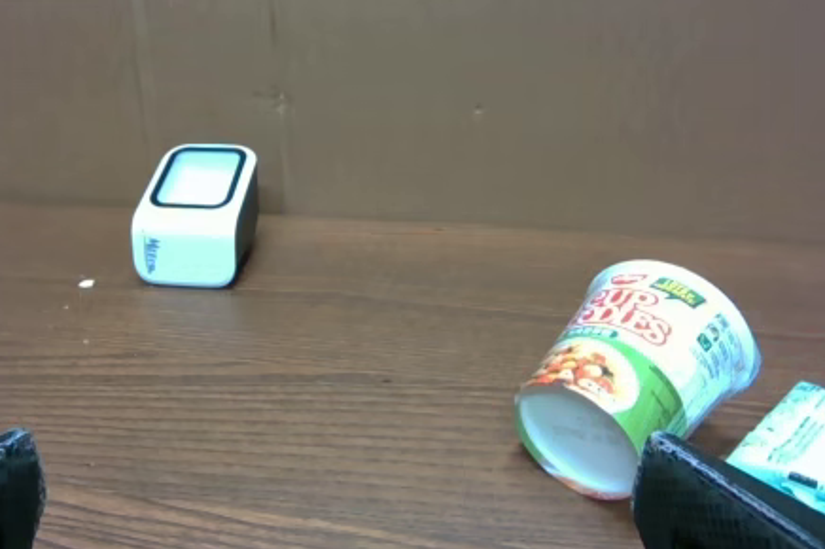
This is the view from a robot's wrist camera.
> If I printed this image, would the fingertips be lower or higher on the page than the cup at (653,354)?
Lower
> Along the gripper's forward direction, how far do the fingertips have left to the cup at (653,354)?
Approx. 17.8cm
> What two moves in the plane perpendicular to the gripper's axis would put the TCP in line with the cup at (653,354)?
Right: 15.5cm, down: 10.4cm
